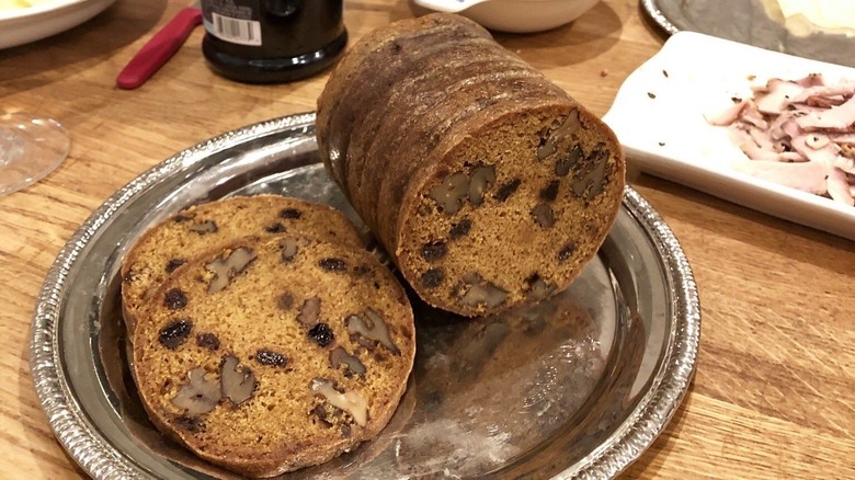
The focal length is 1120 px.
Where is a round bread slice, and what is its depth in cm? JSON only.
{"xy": [275, 352], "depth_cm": 44.1}
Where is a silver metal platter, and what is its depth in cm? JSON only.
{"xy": [458, 377], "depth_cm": 45.9}
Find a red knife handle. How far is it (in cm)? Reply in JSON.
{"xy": [159, 48], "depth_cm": 65.2}
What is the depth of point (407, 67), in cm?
46.0
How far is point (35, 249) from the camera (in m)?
0.513
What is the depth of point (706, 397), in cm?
45.5
